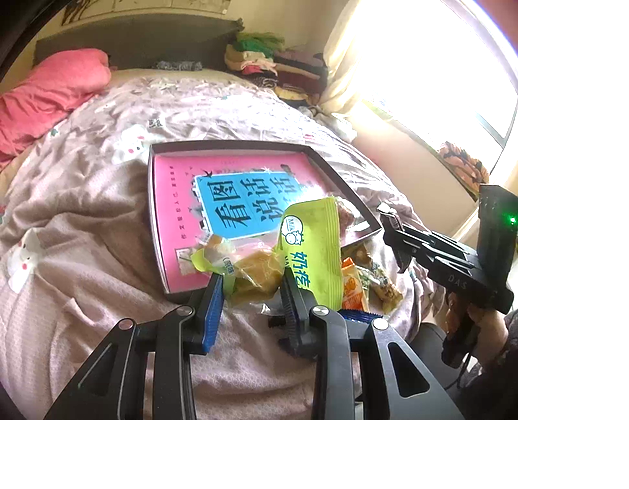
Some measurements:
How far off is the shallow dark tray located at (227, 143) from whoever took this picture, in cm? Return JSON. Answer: {"estimate_cm": 31.9}
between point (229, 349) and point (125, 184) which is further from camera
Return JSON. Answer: {"estimate": "point (125, 184)"}
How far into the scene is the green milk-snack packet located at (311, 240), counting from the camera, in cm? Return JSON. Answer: {"estimate_cm": 11.4}
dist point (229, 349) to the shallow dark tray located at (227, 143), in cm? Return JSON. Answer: {"estimate_cm": 29.3}
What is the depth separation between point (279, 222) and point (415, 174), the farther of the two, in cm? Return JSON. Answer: {"estimate_cm": 101.3}
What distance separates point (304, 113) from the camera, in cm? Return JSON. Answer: {"estimate_cm": 151.6}
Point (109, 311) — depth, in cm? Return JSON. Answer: {"estimate_cm": 10.8}
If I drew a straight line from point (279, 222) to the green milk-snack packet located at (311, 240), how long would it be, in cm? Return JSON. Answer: {"estimate_cm": 14.2}
